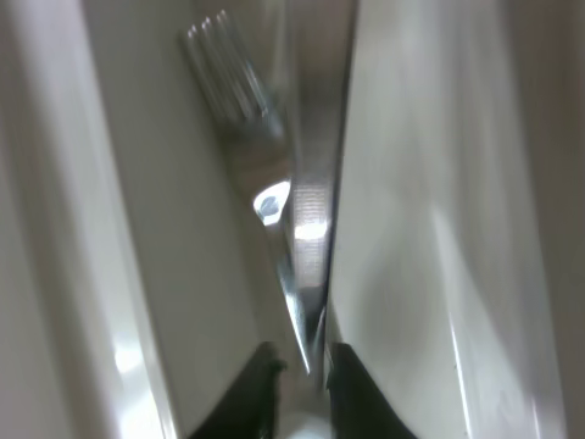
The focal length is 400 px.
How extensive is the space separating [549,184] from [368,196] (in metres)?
0.058

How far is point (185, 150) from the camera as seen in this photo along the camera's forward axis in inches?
5.58

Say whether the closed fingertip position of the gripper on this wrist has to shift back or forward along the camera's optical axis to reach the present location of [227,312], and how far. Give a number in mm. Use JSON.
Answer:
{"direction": "forward", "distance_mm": 52}

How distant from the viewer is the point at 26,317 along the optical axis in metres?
0.192

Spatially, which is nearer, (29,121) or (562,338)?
(562,338)

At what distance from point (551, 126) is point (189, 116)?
121 mm

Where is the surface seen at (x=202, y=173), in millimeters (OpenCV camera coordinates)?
(-32, -16, 143)

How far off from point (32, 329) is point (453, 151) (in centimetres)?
20.4

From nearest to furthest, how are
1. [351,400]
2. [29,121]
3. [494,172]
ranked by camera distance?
[351,400] < [494,172] < [29,121]

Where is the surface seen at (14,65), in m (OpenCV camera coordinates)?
(-0.126, -0.070, 0.179)

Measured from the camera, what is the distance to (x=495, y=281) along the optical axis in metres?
0.130

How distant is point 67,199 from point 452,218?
0.163m

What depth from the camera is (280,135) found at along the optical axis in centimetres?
13.8

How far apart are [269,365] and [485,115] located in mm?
103

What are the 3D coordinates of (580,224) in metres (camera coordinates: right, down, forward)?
(0.092, 0.002, 0.124)

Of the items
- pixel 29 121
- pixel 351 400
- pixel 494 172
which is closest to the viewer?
pixel 351 400

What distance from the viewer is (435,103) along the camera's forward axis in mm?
129

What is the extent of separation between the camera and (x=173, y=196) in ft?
0.467

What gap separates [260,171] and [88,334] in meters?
0.118

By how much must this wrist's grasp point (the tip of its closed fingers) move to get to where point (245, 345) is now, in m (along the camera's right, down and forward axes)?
(-0.019, 0.013, 0.054)

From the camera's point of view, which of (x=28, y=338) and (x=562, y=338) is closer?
(x=562, y=338)

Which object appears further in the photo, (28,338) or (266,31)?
(28,338)

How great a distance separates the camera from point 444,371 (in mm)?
137

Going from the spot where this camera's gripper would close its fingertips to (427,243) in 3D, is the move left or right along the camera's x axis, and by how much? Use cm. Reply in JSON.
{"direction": "right", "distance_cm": 4.4}

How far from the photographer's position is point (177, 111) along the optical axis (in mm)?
140

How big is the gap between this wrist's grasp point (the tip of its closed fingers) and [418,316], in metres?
0.061

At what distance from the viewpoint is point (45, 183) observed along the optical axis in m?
0.182
